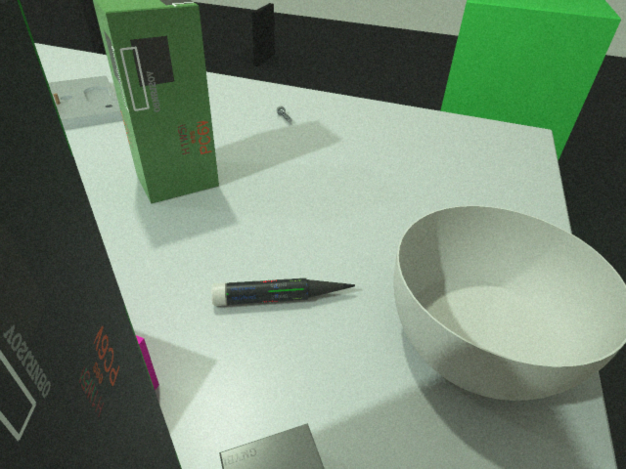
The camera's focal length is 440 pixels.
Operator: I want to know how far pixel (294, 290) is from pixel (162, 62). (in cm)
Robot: 20.2
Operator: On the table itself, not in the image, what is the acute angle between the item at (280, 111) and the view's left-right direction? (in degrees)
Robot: 65
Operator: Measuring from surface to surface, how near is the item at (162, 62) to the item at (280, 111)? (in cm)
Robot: 12.9
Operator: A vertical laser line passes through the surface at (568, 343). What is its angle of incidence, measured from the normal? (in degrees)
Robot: 58
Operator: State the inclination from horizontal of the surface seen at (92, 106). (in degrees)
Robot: 5
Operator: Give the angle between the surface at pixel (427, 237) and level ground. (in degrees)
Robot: 81
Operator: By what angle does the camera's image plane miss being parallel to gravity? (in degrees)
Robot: 39
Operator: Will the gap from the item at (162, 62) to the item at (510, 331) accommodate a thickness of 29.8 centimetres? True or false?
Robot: false
